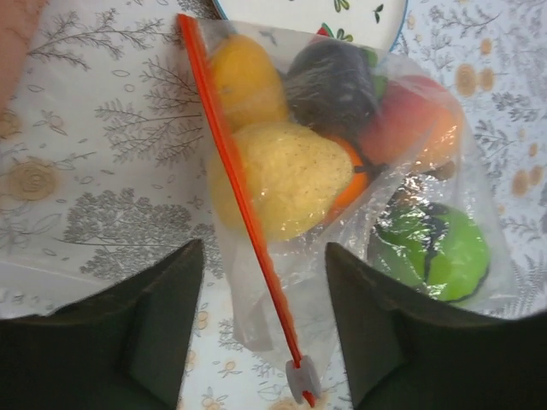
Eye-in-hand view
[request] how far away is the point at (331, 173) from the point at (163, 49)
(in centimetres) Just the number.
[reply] 16.6
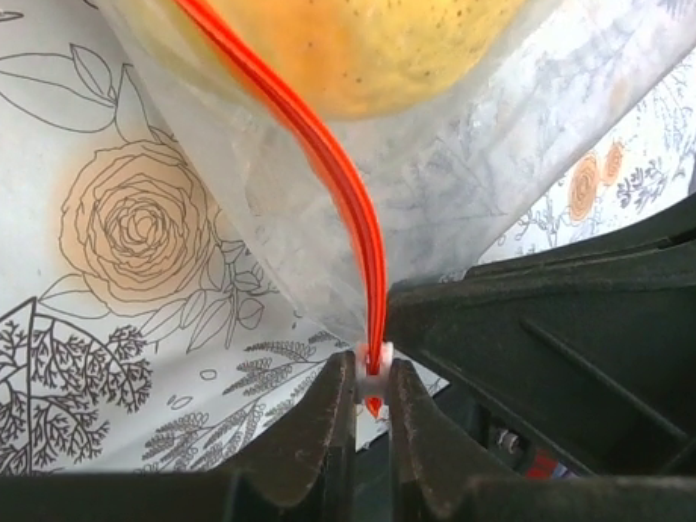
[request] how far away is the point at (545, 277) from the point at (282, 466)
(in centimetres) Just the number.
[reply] 8.6
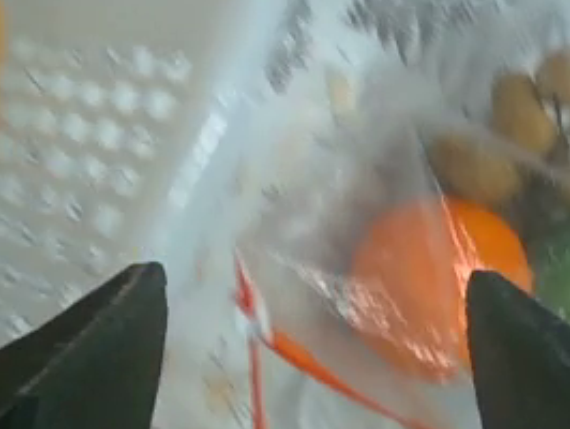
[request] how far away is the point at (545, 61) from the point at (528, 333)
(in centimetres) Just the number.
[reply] 28.0
